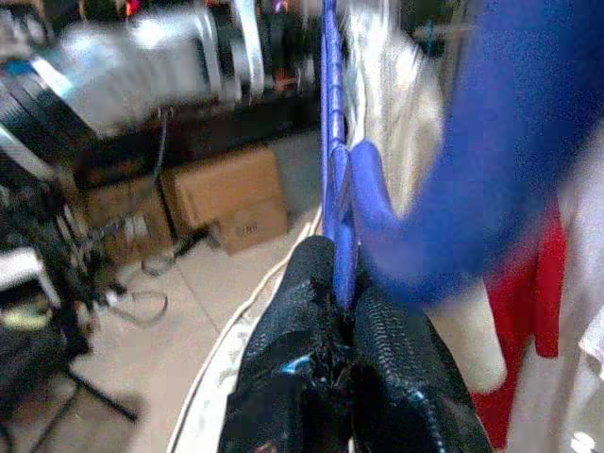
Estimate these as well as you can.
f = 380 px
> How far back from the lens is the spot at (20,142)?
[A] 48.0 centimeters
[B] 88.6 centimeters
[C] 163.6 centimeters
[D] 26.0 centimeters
D
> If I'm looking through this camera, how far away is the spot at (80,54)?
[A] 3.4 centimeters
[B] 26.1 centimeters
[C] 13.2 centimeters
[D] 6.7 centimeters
B
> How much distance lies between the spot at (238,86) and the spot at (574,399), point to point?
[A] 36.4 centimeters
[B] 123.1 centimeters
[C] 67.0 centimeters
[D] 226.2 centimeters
C
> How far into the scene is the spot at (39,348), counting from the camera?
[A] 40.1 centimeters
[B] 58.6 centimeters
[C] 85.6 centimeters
C
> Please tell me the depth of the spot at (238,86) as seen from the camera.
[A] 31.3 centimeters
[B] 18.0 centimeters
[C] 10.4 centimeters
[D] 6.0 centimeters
A
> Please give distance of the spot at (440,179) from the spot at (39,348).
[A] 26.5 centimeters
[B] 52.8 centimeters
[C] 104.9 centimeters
C
